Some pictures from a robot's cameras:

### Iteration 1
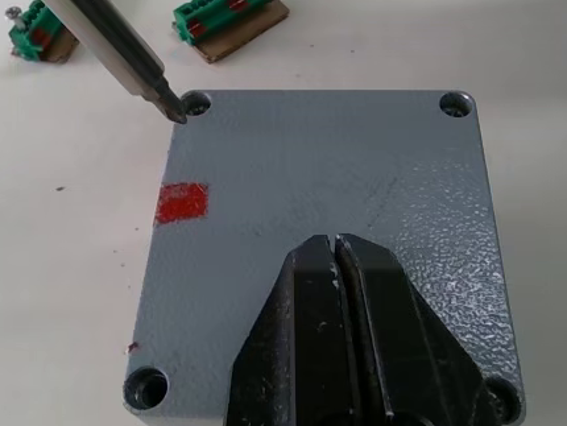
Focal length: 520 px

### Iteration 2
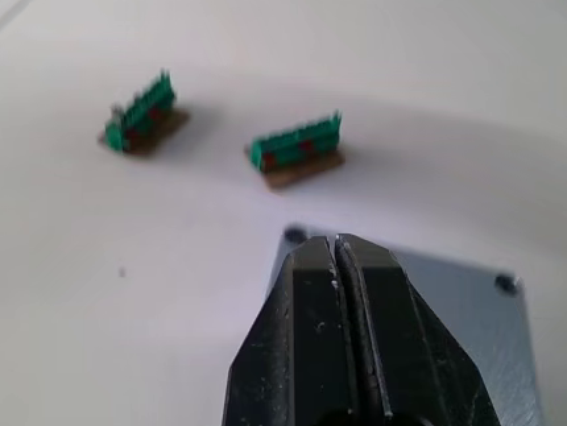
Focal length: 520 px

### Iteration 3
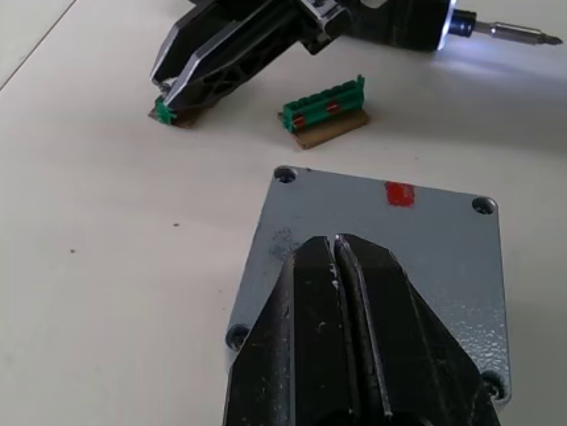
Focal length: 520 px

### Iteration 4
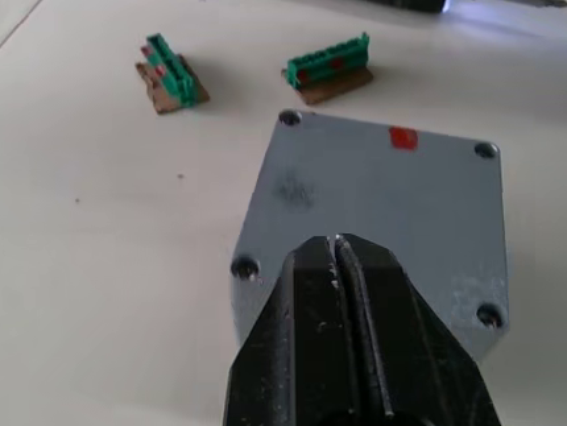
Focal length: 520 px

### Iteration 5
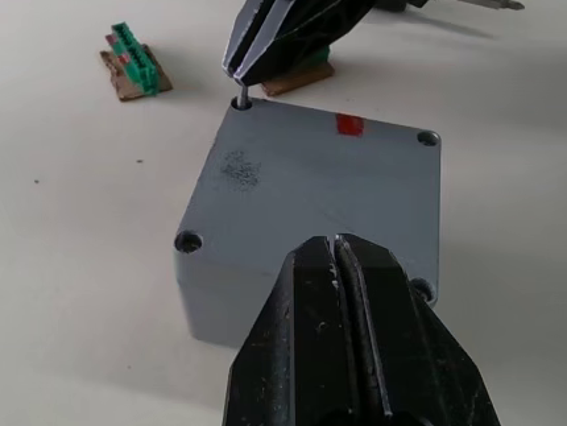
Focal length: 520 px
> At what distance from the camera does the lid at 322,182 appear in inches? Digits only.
6.7
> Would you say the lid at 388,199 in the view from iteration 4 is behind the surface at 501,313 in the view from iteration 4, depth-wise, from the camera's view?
yep
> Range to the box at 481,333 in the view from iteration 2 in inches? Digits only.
5.7
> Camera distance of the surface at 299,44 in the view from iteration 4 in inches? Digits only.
11.9
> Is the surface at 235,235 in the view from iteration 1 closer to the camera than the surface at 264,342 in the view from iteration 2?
nope
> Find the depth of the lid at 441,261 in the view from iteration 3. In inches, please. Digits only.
6.3
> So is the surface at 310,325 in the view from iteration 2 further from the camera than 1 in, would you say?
yep
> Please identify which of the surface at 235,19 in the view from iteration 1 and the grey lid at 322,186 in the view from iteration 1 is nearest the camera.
grey lid at 322,186 in the view from iteration 1
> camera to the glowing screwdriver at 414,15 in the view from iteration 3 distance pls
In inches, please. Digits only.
11.9
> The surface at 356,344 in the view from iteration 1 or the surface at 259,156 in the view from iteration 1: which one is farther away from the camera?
surface at 259,156 in the view from iteration 1
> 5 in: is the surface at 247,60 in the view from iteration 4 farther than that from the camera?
yep
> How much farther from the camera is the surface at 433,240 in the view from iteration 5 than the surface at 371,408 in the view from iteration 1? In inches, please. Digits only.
3.8
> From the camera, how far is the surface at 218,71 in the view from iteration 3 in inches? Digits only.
9.7
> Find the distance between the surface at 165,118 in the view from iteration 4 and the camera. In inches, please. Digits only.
10.3
